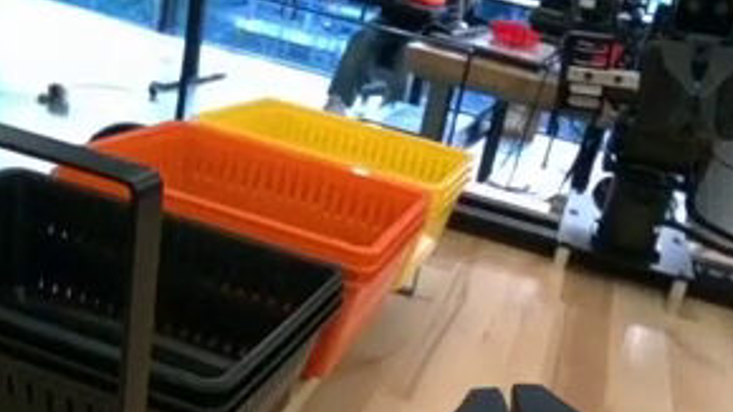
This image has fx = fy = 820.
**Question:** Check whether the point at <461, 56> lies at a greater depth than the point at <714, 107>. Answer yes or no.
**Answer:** yes

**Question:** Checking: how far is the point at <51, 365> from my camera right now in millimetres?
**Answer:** 245

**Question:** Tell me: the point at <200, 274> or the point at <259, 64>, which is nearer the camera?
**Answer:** point at <200, 274>

